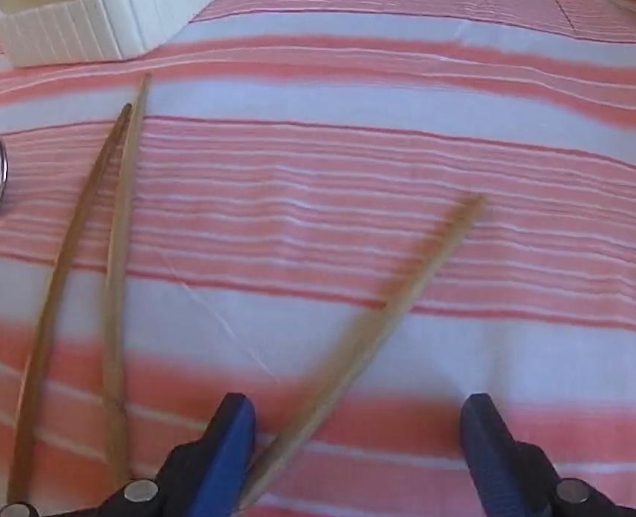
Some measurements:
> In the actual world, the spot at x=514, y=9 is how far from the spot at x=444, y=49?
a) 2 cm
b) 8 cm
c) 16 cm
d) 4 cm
b
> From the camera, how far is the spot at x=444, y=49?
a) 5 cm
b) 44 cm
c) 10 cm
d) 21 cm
d
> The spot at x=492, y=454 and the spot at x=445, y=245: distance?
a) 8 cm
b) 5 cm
a
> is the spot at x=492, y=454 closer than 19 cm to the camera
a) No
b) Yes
b
